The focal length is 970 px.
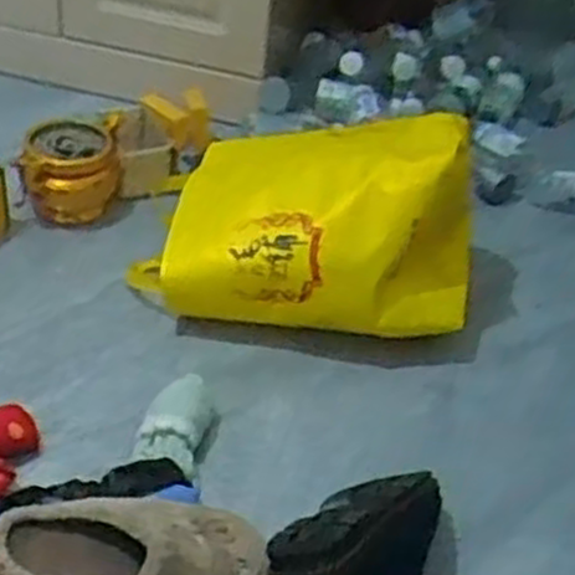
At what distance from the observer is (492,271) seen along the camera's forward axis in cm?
142.9

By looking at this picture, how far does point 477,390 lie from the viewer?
1.212m

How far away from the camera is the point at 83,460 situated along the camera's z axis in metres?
1.031

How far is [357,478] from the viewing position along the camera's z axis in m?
1.081

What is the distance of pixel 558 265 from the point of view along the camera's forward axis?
4.691 ft

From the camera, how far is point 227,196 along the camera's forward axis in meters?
1.178

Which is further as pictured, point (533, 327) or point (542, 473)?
point (533, 327)

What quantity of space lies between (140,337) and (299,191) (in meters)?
0.273

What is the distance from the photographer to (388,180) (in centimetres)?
112.8

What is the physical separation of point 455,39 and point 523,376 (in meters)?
0.792

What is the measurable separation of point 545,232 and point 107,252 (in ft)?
2.136

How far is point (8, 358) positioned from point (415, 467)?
0.496m

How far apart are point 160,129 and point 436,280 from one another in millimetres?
566

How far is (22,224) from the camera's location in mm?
1355

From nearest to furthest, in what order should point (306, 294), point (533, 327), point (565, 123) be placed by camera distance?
point (306, 294)
point (533, 327)
point (565, 123)

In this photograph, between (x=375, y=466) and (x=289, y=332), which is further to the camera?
(x=289, y=332)

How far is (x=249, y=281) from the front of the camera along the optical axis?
1158 mm

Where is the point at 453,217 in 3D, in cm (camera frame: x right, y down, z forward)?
(20.1, -8.4, 119.4)

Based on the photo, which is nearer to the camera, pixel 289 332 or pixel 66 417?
pixel 66 417

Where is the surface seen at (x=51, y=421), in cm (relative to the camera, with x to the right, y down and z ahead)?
(-26.8, 15.2, 108.0)

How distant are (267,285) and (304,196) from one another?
11.5cm

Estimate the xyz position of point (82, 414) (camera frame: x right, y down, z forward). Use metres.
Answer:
(-0.235, 0.145, 1.091)

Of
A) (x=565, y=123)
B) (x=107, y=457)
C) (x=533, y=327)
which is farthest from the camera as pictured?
(x=565, y=123)
